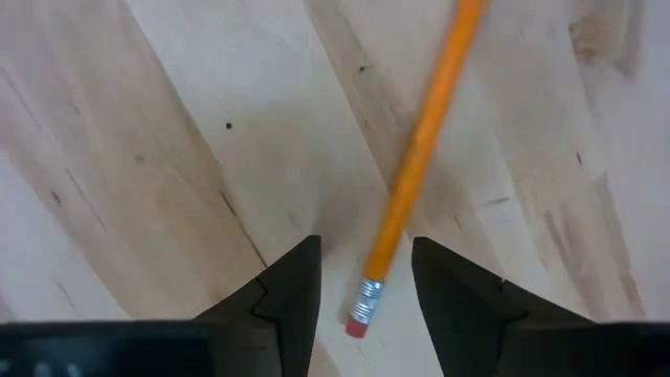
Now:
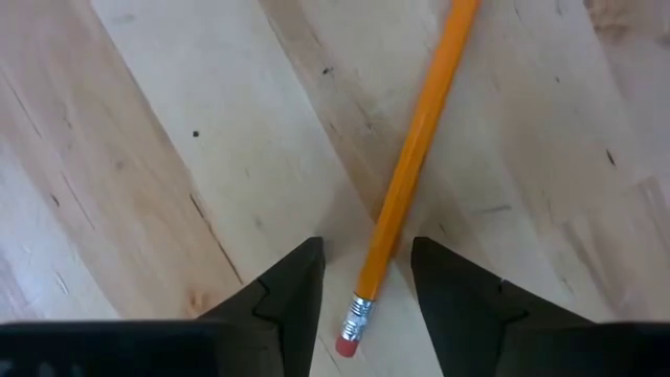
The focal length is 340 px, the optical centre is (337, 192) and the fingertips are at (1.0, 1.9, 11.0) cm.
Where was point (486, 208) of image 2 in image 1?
[487, 200]
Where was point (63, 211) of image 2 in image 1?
[66, 209]
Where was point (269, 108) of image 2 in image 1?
[307, 102]
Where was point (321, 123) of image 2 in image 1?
[357, 119]
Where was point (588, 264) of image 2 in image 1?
[560, 247]
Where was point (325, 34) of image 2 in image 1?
[362, 32]
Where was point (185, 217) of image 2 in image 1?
[214, 214]
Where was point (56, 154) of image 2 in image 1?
[60, 150]
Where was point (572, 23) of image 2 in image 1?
[557, 44]
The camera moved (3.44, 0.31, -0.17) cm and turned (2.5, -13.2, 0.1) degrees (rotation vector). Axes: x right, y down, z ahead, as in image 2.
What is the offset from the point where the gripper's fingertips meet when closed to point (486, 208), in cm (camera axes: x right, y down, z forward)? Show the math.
In image 1: (487, 200)
Lens distortion: small
Corrected for the turn = (487, 200) rotated by (-2.5, 13.2, -0.1) degrees = (594, 217)
Shift in x = 594 - 486 = 108 px
Pixels from centre = 594 - 337 = 257 px
Depth = (focal length · move right - pixels from centre · move ahead) / shift = (340 · 3.44 - 257 · (-0.17)) / 108 = (1169.6 - (-43.69)) / 108 = 1213.29 / 108 = 11.2 cm
Right of the camera = (x - centre x) · depth / focal length = (486 - 337) · 11.2 / 340 = 4.9 cm
Down from the camera = (y - centre y) · depth / focal length = (208 - 192) · 11.2 / 340 = 0.5 cm
Offset = (right, down, depth) - fingertips = (4.9, 0.5, 11.2) - (1.0, 1.9, 11.0) = (3.9, -1.4, 0.2) cm
Is that point where the fingertips would close? maybe
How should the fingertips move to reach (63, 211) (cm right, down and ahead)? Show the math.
In image 1: (66, 209)
Lens distortion: small
Corrected for the turn = (66, 209) rotated by (-2.5, 13.2, -0.1) degrees = (175, 221)
Shift in x = 175 - 63 = 112 px
Pixels from centre = 175 - 337 = -162 px
Depth = (focal length · move right - pixels from centre · move ahead) / shift = (340 · 3.44 - (-162) · (-0.17)) / 112 = (1169.6 - 27.54) / 112 = 1142.06 / 112 = 10.2 cm
Right of the camera ≈ -8.4 cm
Down from the camera ≈ 0.6 cm
Offset = (right, down, depth) - fingertips = (-8.4, 0.6, 10.2) - (1.0, 1.9, 11.0) = (-9.4, -1.3, -0.8) cm
Is that point where the fingertips would close? no
